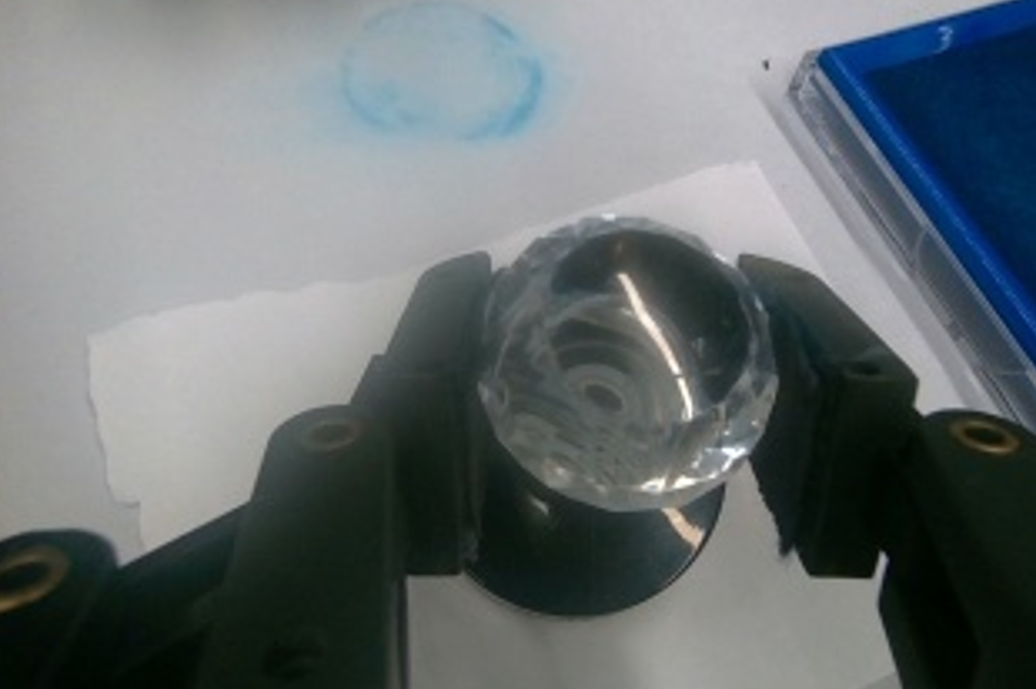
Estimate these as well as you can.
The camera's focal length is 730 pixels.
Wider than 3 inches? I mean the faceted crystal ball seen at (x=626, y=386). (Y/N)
N
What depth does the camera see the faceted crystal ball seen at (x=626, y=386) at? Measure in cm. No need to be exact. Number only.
9
